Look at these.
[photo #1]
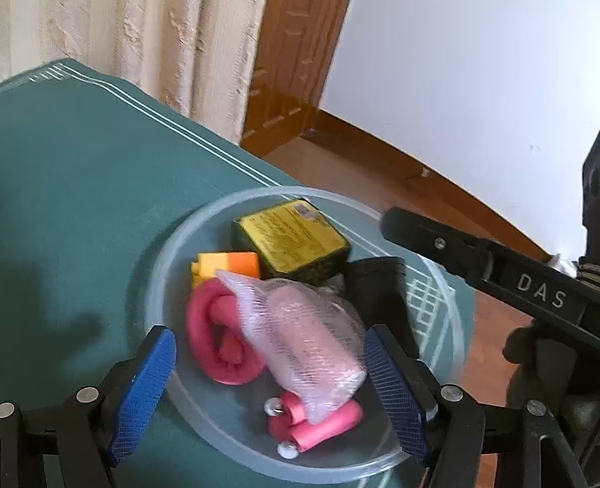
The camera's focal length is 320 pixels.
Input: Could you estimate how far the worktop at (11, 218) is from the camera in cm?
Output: 19.8 cm
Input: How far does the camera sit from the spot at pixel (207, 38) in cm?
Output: 57.6 cm
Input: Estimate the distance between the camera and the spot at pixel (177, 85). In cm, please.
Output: 61.5 cm
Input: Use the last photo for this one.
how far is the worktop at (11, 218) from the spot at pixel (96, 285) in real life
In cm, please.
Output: 12.3 cm
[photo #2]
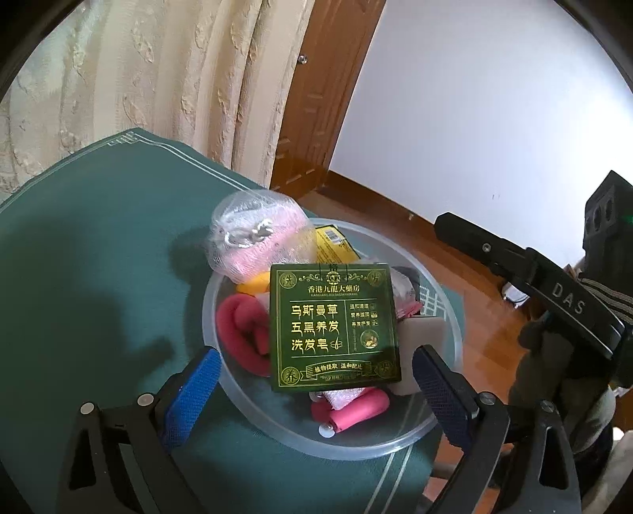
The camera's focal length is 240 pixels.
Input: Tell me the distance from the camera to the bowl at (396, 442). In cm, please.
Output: 12.6 cm
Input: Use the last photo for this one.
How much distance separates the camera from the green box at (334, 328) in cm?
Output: 11.8 cm
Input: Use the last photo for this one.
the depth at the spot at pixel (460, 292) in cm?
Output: 150.4 cm
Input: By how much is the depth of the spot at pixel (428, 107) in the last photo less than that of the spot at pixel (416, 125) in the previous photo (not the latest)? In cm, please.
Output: 42.3 cm
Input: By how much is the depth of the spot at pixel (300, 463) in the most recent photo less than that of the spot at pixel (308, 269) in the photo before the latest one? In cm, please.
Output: 8.6 cm
